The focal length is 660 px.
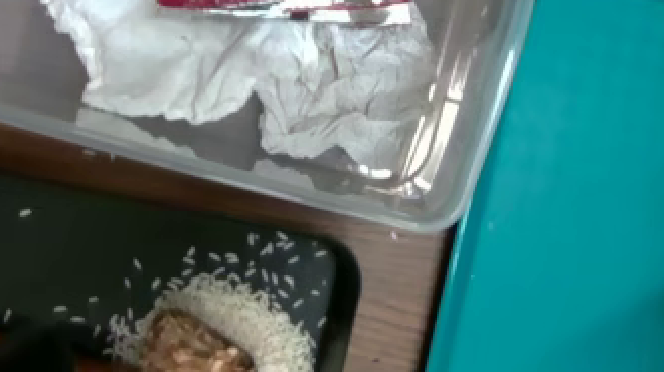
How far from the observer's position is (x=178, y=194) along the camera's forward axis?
1.229ft

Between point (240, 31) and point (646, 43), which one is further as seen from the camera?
point (646, 43)

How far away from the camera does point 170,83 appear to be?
13.53 inches

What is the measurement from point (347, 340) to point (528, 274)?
11.3 cm

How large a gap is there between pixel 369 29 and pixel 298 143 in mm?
73

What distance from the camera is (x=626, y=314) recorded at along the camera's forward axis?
39.1 cm

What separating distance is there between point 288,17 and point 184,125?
0.267 feet

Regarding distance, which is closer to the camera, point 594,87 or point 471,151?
point 471,151

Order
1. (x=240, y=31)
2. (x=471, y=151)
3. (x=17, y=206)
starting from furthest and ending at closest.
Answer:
(x=17, y=206) → (x=240, y=31) → (x=471, y=151)

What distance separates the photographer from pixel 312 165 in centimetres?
36.5

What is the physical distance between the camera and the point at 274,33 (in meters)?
0.339

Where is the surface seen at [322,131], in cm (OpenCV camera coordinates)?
(-0.4, -3.0, 35.7)

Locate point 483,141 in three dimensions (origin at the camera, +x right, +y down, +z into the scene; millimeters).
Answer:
(65, -19, 276)

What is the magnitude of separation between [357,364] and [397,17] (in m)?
0.199

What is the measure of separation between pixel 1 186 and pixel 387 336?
0.749 ft

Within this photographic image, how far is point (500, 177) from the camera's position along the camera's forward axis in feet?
1.248

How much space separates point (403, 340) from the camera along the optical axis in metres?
0.389

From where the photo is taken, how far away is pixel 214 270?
14.79 inches

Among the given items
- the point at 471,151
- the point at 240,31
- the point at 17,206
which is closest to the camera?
the point at 471,151

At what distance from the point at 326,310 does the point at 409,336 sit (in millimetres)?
51

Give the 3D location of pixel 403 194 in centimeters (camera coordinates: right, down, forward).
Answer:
(4.2, 0.4, 37.6)

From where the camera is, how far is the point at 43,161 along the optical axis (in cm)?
37.0

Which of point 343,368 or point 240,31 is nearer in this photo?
point 240,31
